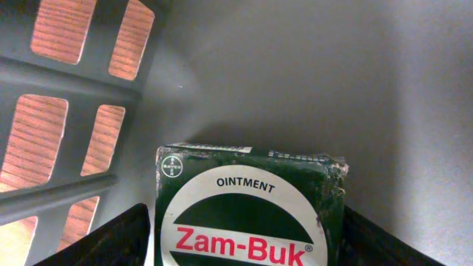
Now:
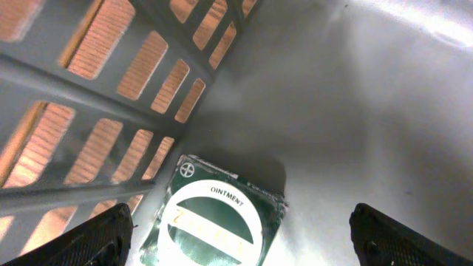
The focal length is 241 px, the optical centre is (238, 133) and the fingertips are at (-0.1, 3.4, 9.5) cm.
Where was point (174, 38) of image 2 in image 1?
out of view
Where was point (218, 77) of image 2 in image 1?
[174, 3]
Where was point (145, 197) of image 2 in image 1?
[104, 200]
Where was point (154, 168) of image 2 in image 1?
[103, 156]
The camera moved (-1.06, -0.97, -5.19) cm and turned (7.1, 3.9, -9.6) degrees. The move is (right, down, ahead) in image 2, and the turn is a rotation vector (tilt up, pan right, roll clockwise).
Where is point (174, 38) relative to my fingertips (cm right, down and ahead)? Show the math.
Match in image 1: out of view, so can't triangulate
Estimated depth ≈ 9.7 cm
Right of the camera = (x − centre x) × depth ÷ focal length = (174 − 238) × 9.7 ÷ 241 = -2.6 cm
Down from the camera = (y − centre y) × depth ÷ focal length = (38 − 133) × 9.7 ÷ 241 = -3.8 cm
Offset = (right, down, depth) − fingertips = (-2.6, -3.8, 9.7) − (-0.1, 3.4, 9.5) = (-2.5, -7.2, 0.2) cm
If I closed now, would that point be between the fingertips? no
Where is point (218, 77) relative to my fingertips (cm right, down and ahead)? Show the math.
Match in image 1: (174, 3)
Lens distortion: small
With the camera's turn undone = (174, 3) rotated by (-7.1, -3.9, 9.6) degrees = (180, 28)
Parallax in y = 28 − 77 = -49 px
Pixels from centre = 28 − 133 = -105 px
Depth = (focal length × move down − pixels from centre × move ahead) ÷ parallax = (241 × (-0.97) − (-105) × (-5.19)) ÷ (-49) = (-233.77 − 544.95) ÷ (-49) = -778.72 ÷ (-49) = 15.9 cm
Right of the camera = (x − centre x) × depth ÷ focal length = (218 − 238) × 15.9 ÷ 241 = -1.3 cm
Down from the camera = (y − centre y) × depth ÷ focal length = (77 − 133) × 15.9 ÷ 241 = -3.7 cm
Offset = (right, down, depth) − fingertips = (-1.3, -3.7, 15.9) − (-0.1, 3.4, 9.5) = (-1.2, -7.1, 6.4) cm
If I closed now, would that point be between the fingertips? no
